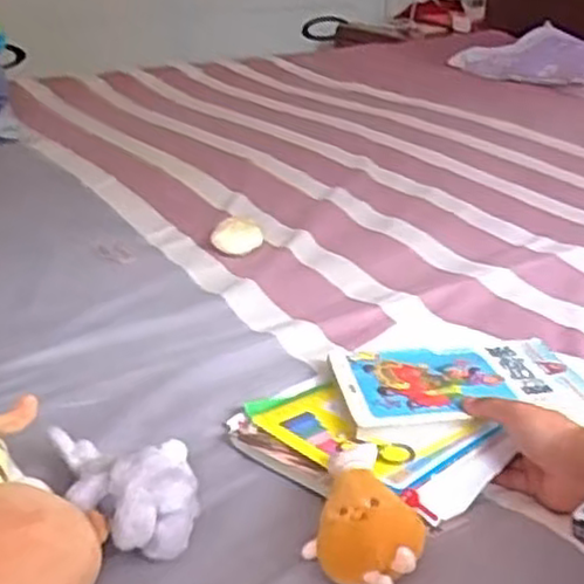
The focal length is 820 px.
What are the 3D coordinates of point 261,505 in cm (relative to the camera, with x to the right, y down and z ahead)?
(-2.3, 15.8, 61.0)

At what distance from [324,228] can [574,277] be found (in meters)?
0.341

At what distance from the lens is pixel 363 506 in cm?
53.3

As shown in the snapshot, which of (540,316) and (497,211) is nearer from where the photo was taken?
(540,316)

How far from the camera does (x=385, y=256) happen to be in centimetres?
105.6

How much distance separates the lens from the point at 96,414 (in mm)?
724

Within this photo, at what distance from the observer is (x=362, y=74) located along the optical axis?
2.134 metres

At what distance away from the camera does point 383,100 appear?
1.975 metres

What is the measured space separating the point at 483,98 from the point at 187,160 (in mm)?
856

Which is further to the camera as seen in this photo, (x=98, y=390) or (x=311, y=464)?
(x=98, y=390)

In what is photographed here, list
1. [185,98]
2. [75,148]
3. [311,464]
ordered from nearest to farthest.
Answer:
[311,464] → [75,148] → [185,98]

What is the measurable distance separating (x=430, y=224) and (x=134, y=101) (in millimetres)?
997

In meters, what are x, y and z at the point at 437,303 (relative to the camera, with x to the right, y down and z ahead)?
(0.167, 0.013, 0.938)

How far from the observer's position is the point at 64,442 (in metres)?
0.632

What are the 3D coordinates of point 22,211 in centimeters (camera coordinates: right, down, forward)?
(-37.5, -11.2, 118.0)

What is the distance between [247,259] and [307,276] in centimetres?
8.9

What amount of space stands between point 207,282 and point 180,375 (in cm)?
22.4

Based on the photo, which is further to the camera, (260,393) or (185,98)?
(185,98)

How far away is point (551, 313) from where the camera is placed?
3.010ft

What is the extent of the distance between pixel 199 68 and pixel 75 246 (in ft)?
4.067

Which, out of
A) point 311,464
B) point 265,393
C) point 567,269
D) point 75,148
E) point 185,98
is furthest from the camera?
point 185,98

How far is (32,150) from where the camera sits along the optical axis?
151.2cm

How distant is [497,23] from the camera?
267.7cm
